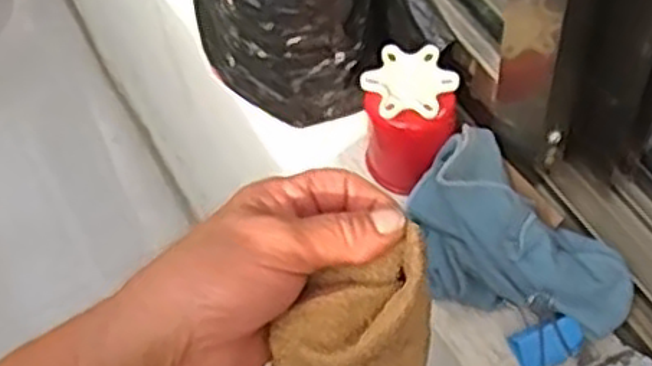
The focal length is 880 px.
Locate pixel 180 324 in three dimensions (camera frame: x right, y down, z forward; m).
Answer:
(-0.051, 0.050, 0.319)

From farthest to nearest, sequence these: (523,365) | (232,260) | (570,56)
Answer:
(523,365) > (570,56) > (232,260)

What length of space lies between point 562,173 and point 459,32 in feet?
0.35

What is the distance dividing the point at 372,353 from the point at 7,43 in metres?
1.78

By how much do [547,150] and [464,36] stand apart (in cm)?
8.6

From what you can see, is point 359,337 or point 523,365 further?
point 523,365

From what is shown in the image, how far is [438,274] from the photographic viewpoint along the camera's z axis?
1.676ft

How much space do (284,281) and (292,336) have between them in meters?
0.03

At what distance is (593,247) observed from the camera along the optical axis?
1.643 ft

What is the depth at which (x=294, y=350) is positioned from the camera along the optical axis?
1.138 ft

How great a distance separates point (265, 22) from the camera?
528 millimetres

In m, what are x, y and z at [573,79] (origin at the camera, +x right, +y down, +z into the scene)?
(0.133, -0.055, 0.463)

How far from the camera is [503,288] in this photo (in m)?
0.49

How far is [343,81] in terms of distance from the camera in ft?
1.88

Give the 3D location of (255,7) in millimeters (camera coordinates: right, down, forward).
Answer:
(-41, -102, 515)

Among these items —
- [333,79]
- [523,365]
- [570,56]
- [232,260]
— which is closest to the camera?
[232,260]

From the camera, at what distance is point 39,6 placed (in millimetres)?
1918

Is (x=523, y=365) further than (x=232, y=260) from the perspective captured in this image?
Yes

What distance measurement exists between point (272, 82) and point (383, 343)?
10.46 inches

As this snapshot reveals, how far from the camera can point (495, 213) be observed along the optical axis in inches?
19.55

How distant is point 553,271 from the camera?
18.96 inches

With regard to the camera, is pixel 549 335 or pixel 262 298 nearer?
pixel 262 298

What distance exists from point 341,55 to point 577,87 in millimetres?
157
